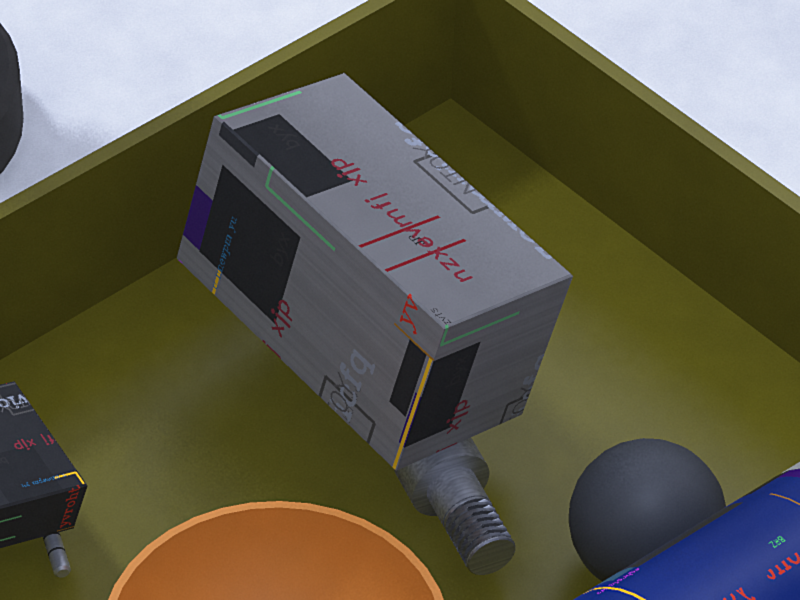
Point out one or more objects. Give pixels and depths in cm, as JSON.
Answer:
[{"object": "ball", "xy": [638, 502], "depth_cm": 109.9}, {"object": "bolt", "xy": [460, 504], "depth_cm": 113.3}]

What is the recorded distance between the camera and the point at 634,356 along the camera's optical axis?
4.006ft

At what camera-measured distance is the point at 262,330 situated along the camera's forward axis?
1.159 metres

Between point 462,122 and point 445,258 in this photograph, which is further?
point 462,122

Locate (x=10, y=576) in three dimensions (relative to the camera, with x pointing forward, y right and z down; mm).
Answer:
(1135, -141, 100)

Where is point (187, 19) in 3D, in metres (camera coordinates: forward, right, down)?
(1.360, -0.092, -0.122)

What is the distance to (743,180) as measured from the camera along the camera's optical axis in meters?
1.193

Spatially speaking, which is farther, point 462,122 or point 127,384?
point 462,122

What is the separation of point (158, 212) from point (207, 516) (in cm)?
16.8

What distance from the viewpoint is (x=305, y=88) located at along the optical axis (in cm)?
116.9

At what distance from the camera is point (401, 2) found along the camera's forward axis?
1.261m

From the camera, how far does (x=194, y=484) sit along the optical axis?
1169 mm

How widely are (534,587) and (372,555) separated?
6.9 centimetres

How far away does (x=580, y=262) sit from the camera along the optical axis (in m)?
1.257

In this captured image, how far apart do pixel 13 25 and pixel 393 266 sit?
321 mm

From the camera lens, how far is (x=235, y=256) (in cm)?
115.8

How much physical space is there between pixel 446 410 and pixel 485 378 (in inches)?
0.74

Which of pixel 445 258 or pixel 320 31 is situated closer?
pixel 445 258
